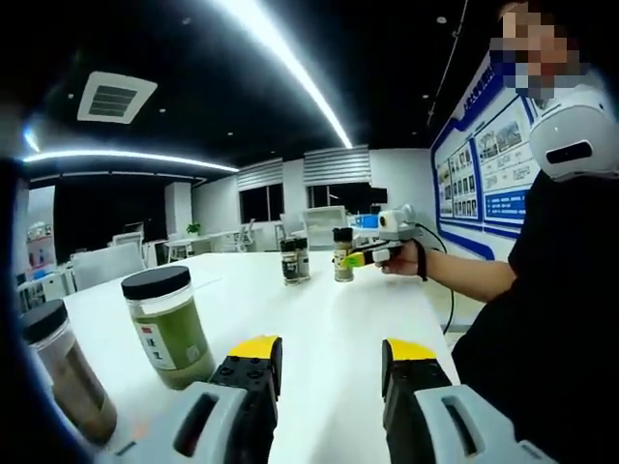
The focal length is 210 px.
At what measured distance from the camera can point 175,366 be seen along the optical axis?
5.27 inches

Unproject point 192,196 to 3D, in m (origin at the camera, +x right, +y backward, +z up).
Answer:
(-4.425, -5.601, 1.721)

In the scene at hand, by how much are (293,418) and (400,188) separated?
4.494 metres

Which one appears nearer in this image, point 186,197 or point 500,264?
point 500,264

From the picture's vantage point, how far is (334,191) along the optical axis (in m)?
4.508

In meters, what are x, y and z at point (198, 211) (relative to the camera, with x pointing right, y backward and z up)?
(-4.084, -5.574, 1.195)

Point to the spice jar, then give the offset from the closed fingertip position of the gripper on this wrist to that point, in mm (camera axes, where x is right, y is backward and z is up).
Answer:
(343, 255), offset (37, -272, 36)

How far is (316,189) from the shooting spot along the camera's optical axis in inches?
182.76

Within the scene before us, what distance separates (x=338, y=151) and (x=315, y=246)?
3.230 metres

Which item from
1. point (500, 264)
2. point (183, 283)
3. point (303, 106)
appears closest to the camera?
point (183, 283)

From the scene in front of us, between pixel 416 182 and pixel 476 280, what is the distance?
423.7cm

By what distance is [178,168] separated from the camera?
3.863m

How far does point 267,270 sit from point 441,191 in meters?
3.752

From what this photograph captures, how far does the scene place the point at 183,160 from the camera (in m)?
3.272

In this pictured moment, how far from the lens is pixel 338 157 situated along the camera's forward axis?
171.80 inches

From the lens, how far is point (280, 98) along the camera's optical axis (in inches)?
89.62

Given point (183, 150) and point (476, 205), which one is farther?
point (183, 150)

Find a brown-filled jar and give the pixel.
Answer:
[63, 372]

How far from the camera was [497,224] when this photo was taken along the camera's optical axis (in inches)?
58.72

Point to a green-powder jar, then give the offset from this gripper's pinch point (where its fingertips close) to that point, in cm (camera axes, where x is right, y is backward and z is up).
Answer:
[170,327], offset (-13.9, -1.2, -2.2)
